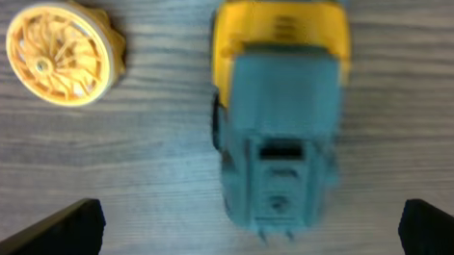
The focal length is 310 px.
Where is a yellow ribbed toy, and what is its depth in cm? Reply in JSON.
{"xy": [64, 42], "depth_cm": 14.8}
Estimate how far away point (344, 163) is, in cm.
20.0
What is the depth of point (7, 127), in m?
0.195
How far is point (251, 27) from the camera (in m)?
0.122
